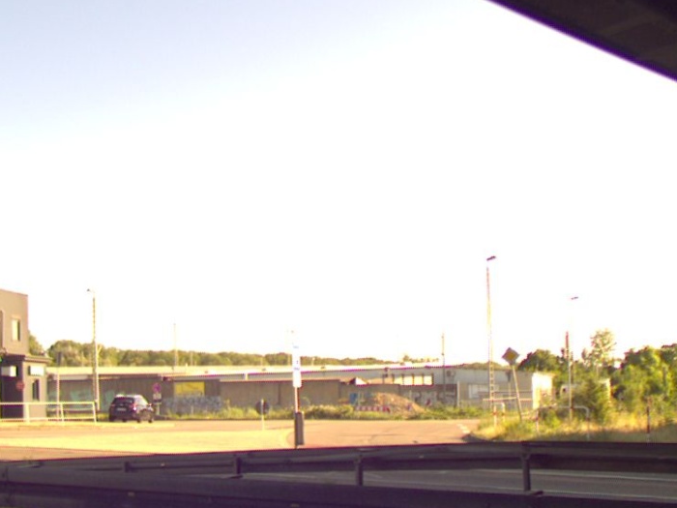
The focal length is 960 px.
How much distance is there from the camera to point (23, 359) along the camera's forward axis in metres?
50.7

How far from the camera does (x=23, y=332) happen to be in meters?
53.6

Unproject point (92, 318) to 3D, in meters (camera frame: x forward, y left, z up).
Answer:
(74.81, 19.56, -4.90)

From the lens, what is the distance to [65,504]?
644 cm

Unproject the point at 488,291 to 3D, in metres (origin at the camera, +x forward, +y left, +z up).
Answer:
(64.75, -9.45, -2.53)

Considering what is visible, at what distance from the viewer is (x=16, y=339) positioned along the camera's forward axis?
5321 centimetres

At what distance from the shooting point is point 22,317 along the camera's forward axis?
53624mm

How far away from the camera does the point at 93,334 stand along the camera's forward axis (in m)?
74.6

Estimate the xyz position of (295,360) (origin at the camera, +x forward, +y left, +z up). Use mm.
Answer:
(21992, 1026, -2364)

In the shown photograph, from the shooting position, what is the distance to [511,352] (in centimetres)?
2988

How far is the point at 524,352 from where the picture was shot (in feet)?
98.5

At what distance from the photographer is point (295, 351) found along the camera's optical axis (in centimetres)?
2213
